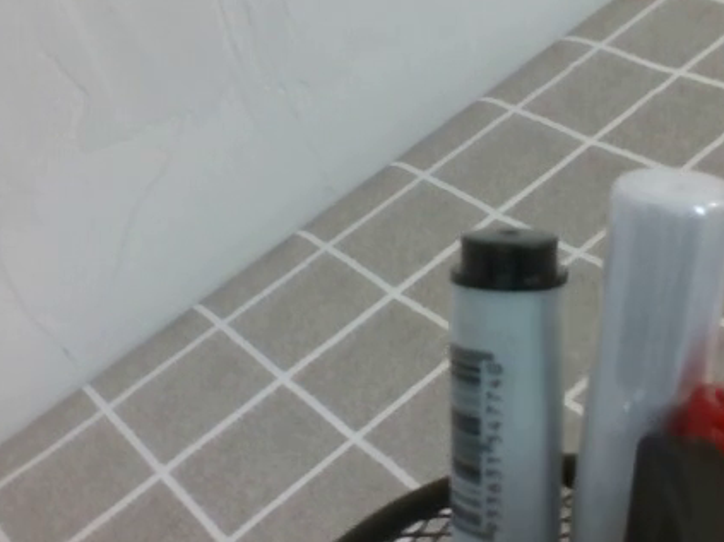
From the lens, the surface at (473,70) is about 410 mm away.
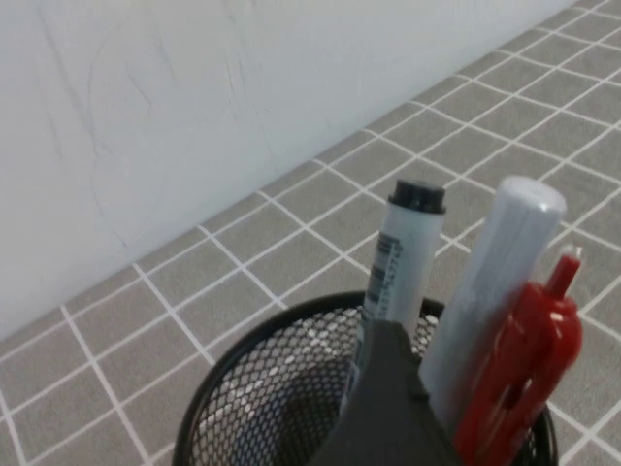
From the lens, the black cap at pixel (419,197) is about 143 mm away.
